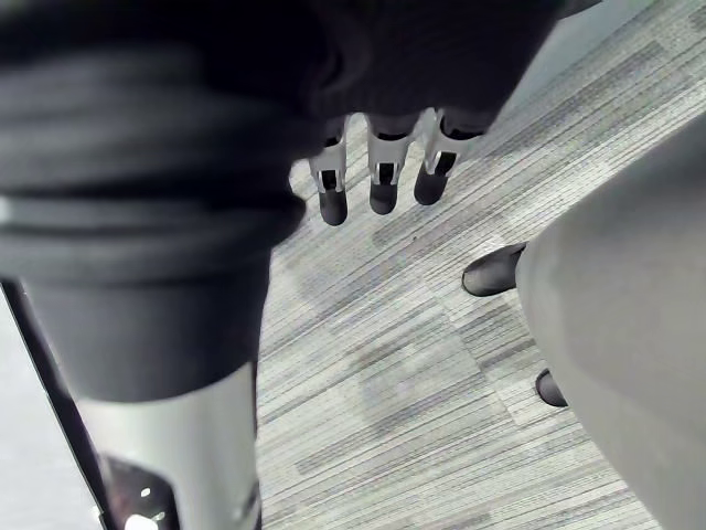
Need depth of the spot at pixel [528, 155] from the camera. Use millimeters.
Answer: The spot at pixel [528, 155] sits about 558mm away.
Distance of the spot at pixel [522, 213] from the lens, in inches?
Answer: I'd say 22.2in.
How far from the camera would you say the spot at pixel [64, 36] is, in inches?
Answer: It's roughly 1.6in from the lens.
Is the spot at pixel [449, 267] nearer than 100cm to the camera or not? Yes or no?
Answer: Yes
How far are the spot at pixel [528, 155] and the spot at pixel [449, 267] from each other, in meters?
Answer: Roughly 0.227m.
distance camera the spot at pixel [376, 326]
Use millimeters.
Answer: Looks like 655mm.
